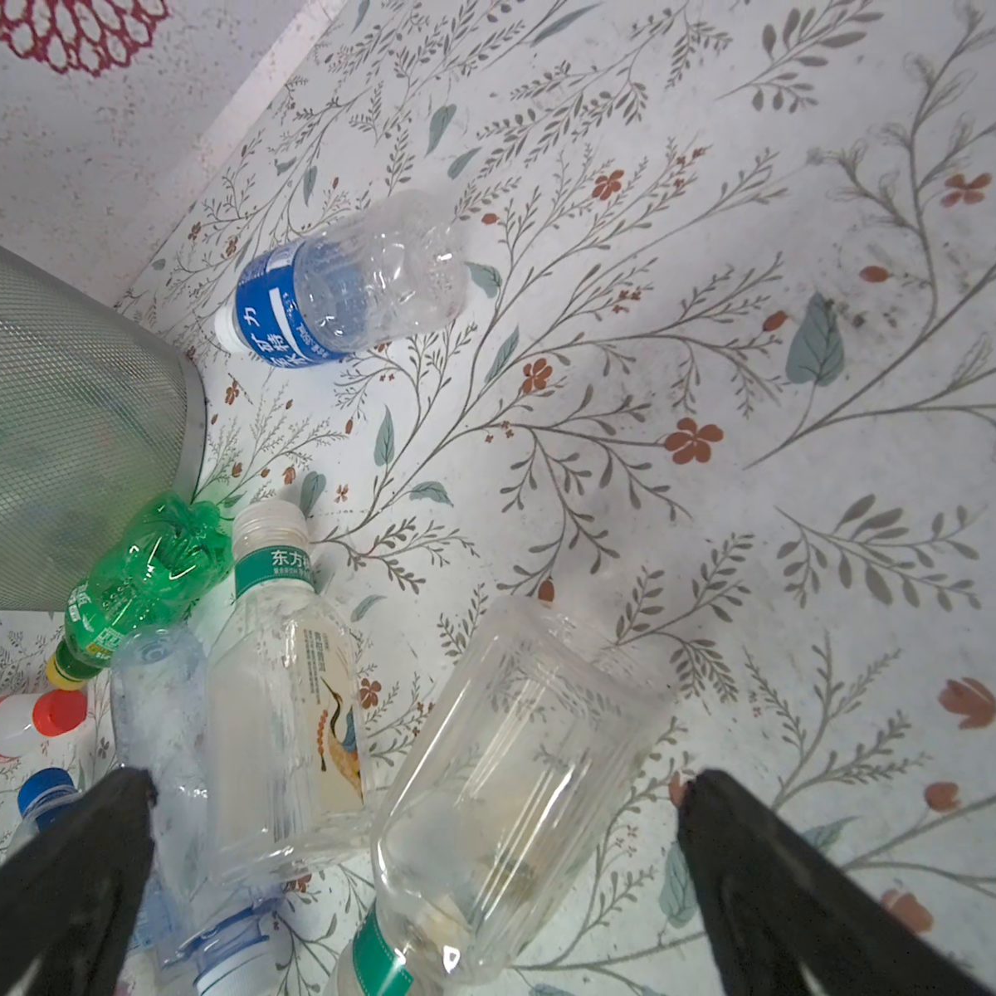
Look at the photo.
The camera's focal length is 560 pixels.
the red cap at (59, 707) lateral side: Left.
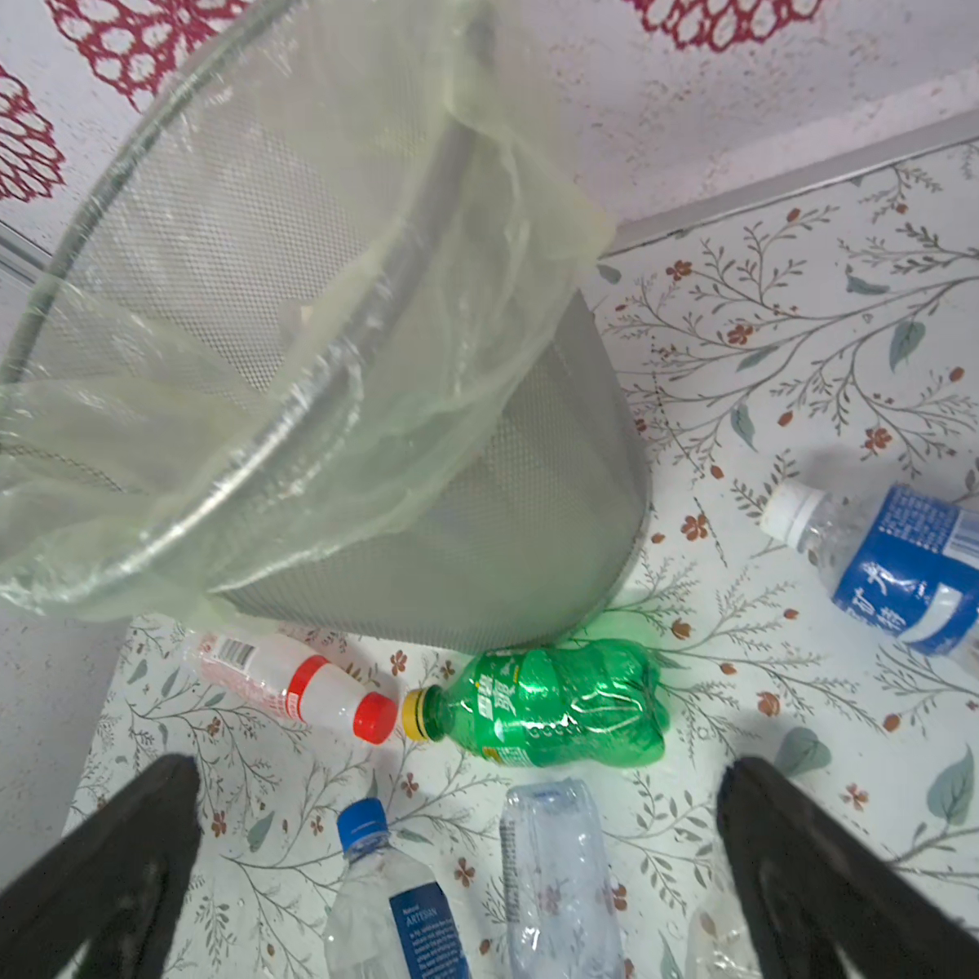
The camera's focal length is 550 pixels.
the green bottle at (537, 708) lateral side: Right.
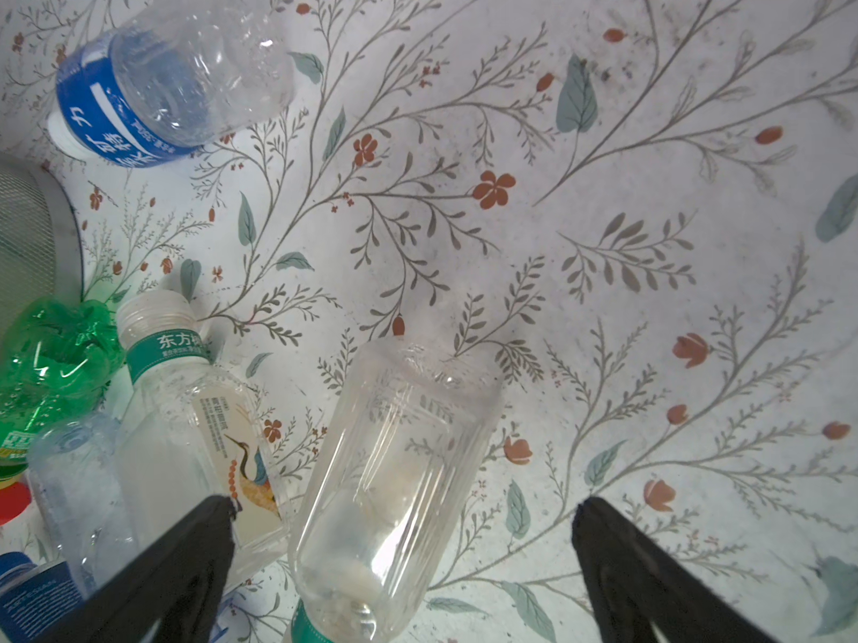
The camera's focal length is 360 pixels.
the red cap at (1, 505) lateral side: Left.
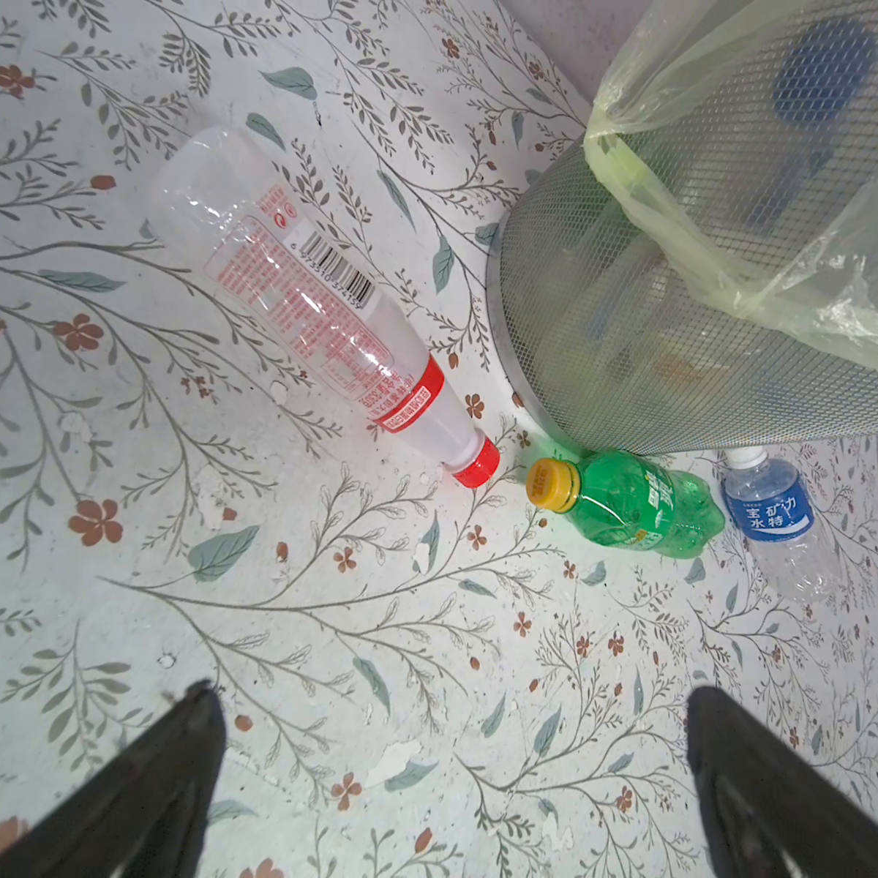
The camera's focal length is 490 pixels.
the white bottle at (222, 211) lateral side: Left.
